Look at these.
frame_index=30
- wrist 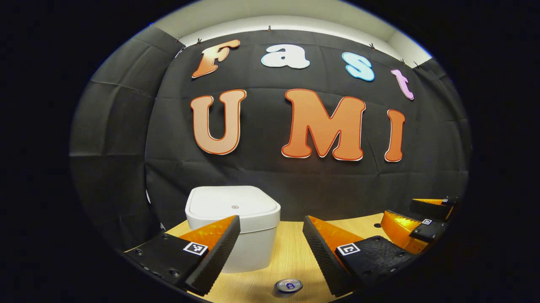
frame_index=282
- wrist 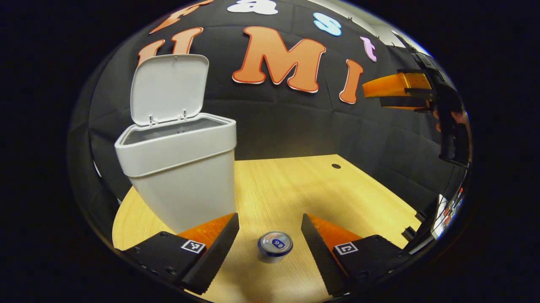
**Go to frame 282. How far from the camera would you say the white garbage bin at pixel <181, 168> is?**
about 170 mm

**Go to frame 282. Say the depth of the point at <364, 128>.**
about 770 mm

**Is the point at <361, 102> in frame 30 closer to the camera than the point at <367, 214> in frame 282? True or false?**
false

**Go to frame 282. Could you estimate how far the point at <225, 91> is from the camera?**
about 434 mm

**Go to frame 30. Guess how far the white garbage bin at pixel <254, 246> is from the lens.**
about 261 mm

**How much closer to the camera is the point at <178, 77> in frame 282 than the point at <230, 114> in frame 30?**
318 mm

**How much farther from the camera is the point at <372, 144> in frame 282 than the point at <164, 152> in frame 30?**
227 mm

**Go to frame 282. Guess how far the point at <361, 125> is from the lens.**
about 744 mm

